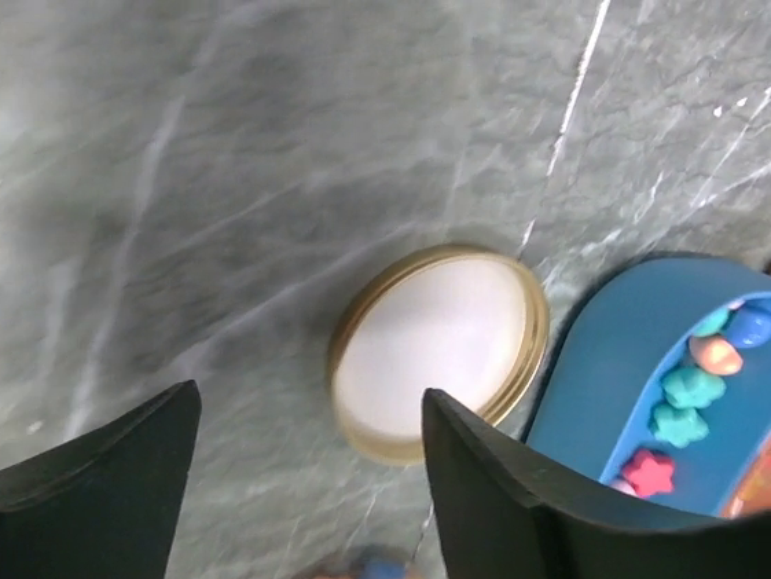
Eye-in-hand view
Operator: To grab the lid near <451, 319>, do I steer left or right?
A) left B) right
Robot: B
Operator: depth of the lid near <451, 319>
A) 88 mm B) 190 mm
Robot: B
